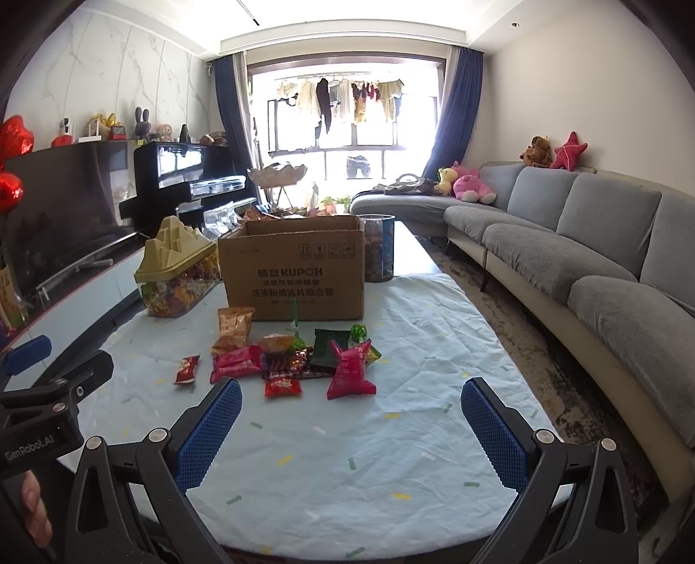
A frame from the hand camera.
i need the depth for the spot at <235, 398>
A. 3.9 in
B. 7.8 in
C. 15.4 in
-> A
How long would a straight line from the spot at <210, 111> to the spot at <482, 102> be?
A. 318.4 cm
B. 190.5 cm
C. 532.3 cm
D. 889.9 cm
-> A
